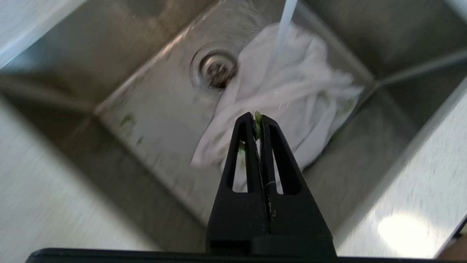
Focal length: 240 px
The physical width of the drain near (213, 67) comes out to 10.3cm.
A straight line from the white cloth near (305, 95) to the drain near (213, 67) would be 21.1cm long.
